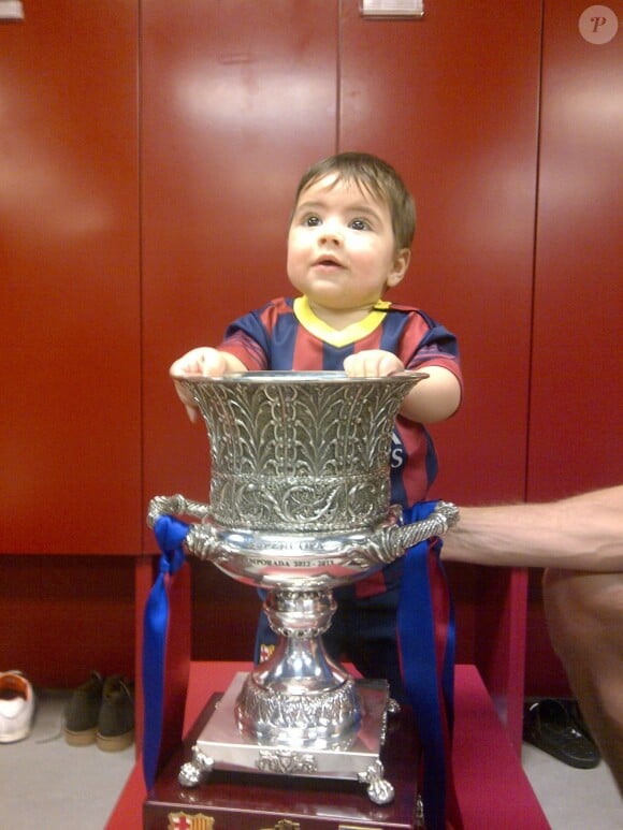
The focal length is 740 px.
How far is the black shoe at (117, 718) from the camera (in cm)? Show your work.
Edges: (118, 676), (114, 752)
True span across the line of sight ≈ 18.8 cm
Span in the image = √((118 - 114)² + (752 - 676)²) = 76 px
Depth = focal length · true span / span in the image = 740 · 18.8 / 76 = 183.1 cm
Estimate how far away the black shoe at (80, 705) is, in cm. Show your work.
Edges: (93, 672), (82, 746)
True span across the line of sight ≈ 18.7 cm
Span in the image = √((93 - 82)² + (746 - 672)²) = 75 px
Depth = focal length · true span / span in the image = 740 · 18.7 / 75 = 184.5 cm
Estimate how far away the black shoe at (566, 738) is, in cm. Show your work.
Edges: (523, 738), (592, 738)
True span across the line of sight ≈ 17.2 cm
Span in the image = 592 - 523 = 69 px
Depth = focal length · true span / span in the image = 740 · 17.2 / 69 = 184.5 cm
